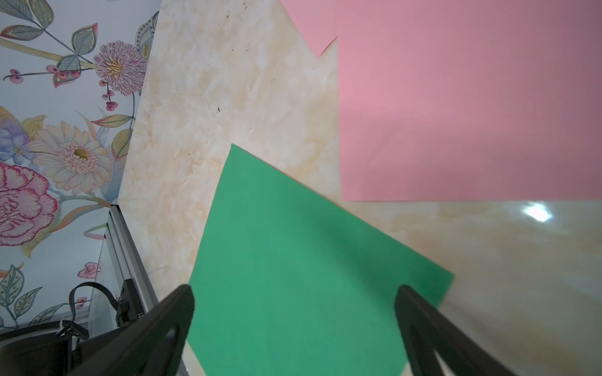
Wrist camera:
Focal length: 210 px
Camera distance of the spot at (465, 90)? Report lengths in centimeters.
9.6 cm

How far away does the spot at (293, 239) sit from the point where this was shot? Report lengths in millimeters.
145 mm

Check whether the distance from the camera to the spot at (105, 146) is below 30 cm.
no

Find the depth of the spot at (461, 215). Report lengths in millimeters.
93 mm

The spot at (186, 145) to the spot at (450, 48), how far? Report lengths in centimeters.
26.4 cm

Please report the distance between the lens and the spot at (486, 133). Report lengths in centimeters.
9.0 cm

